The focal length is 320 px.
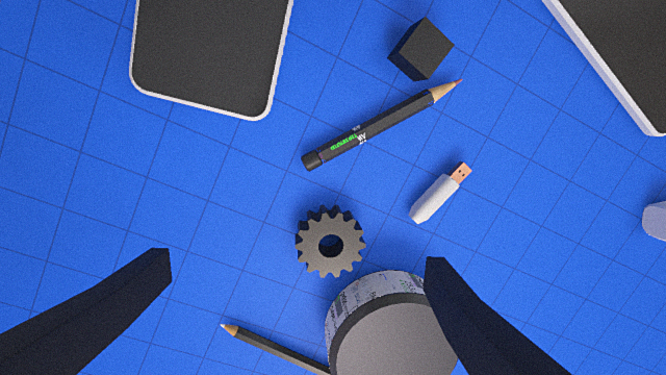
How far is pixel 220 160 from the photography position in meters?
0.18

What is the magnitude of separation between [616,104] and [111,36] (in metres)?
0.30

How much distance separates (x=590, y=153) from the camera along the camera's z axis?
0.21m

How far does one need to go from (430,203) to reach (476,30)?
0.10m

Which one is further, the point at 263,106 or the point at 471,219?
the point at 471,219

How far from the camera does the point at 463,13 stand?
0.590 ft

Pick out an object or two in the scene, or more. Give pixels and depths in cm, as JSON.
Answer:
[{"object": "plug", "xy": [438, 193], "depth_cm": 19.3}, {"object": "phone", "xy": [623, 51], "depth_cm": 18.9}, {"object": "pencil", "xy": [375, 126], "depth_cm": 18.0}, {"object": "gear", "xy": [329, 253], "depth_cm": 19.6}, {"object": "cube", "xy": [420, 50], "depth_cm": 16.2}, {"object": "can", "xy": [386, 328], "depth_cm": 18.6}]

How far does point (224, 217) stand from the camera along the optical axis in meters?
0.19

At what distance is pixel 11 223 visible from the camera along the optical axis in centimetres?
17.9

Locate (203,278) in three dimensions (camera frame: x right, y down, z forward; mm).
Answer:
(-82, 58, 201)

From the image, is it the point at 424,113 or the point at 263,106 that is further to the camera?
the point at 424,113

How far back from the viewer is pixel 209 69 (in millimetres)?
164

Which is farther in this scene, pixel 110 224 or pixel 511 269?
pixel 511 269

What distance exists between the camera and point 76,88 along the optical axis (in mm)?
166

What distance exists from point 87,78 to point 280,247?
5.46 inches

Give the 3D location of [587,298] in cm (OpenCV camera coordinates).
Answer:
(19.6, 8.5, 24.4)

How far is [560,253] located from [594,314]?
0.223ft

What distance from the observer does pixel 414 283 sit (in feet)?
0.65
